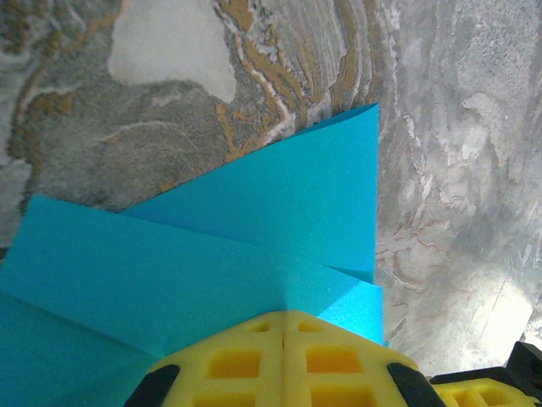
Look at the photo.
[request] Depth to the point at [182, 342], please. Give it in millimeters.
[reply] Approximately 71 mm.
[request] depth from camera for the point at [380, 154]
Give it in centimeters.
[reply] Approximately 9.8 cm.
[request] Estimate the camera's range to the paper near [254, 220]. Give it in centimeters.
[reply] Approximately 7.4 cm.
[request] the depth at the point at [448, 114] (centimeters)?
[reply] Approximately 11.7 cm.
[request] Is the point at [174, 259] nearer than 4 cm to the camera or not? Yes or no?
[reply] No.
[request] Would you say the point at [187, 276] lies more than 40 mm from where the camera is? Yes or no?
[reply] Yes.
